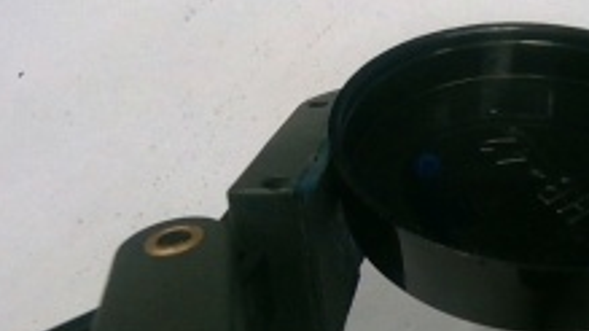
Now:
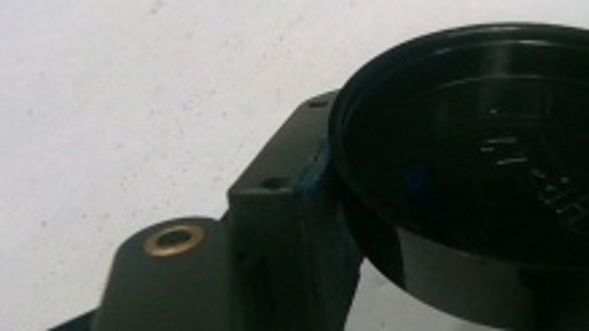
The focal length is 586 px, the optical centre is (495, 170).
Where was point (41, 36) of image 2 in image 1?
[79, 41]
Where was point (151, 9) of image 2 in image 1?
[185, 16]
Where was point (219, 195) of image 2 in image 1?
hidden
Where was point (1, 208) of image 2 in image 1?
[39, 205]
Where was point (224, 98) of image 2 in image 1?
[255, 103]
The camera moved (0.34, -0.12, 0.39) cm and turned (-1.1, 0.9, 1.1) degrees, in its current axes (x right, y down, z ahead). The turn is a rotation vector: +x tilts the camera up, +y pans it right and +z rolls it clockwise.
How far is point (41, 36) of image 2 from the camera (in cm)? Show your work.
Same point in image 1: (79, 41)
Lens distortion: small
With the camera's turn undone = (79, 41) rotated by (1.1, -0.9, -1.1) degrees = (61, 36)
Disparity in x = 61 − 41 = 20 px
Pixels from centre = 61 − 495 = -434 px
Depth = (focal length × move right − pixels from centre × move ahead) ÷ disparity = (586 × 0.34 − (-434) × 0.39) ÷ 20 = (199.24 − (-169.26)) ÷ 20 = 368.5 ÷ 20 = 18.4 cm
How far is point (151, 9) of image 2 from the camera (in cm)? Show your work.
Same point in image 1: (185, 16)
Lens distortion: small
With the camera's turn undone = (185, 16) rotated by (1.1, -0.9, -1.1) degrees = (168, 9)
Disparity in x = 168 − 151 = 17 px
Pixels from centre = 168 − 495 = -327 px
Depth = (focal length × move right − pixels from centre × move ahead) ÷ disparity = (586 × 0.34 − (-327) × 0.39) ÷ 17 = (199.24 − (-127.53)) ÷ 17 = 326.77 ÷ 17 = 19.2 cm
